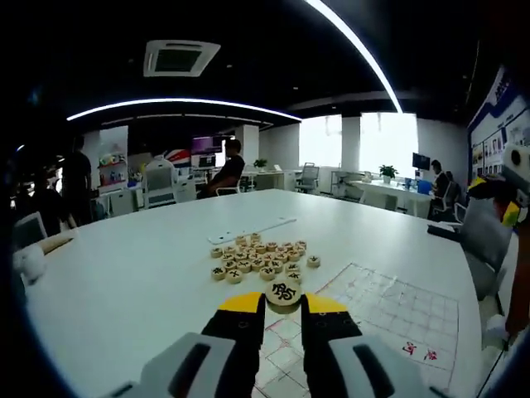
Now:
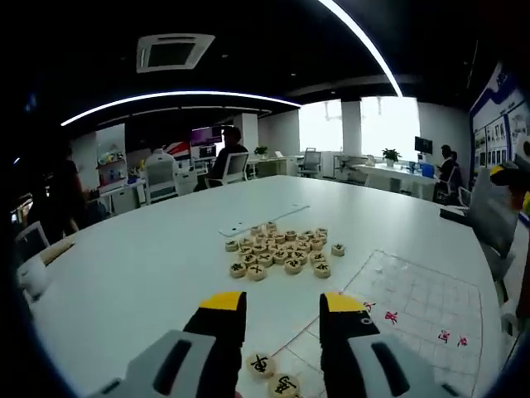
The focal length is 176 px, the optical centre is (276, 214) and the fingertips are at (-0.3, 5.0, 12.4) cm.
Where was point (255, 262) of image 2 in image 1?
[234, 268]
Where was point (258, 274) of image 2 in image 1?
[235, 278]
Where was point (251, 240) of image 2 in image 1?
[234, 248]
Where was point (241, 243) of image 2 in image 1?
[225, 250]
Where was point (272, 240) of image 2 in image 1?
[253, 249]
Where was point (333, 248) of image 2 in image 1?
[308, 260]
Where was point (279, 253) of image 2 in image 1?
[257, 261]
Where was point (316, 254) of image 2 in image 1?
[291, 264]
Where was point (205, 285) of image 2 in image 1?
[190, 289]
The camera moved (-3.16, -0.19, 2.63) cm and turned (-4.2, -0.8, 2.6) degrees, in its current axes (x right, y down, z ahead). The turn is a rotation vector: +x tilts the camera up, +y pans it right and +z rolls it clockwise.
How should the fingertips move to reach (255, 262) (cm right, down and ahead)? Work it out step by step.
Match in image 1: (234, 268)
Lens distortion: too large to triangulate
Estimated depth: about 27.8 cm
Right of the camera: about -3.5 cm
Down from the camera: about 7.9 cm
Offset = (right, down, depth) - fingertips = (-3.5, 7.9, 27.8) - (-0.3, 5.0, 12.4) = (-3.2, 2.9, 15.4) cm
If I closed now, would that point be between the fingertips? no
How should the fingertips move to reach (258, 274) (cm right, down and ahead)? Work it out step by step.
Match in image 1: (235, 278)
Lens distortion: too large to triangulate
Estimated depth: about 24.5 cm
Right of the camera: about -2.6 cm
Down from the camera: about 8.8 cm
Offset = (right, down, depth) - fingertips = (-2.6, 8.8, 24.5) - (-0.3, 5.0, 12.4) = (-2.3, 3.8, 12.1) cm
If I closed now, would that point be between the fingertips? no
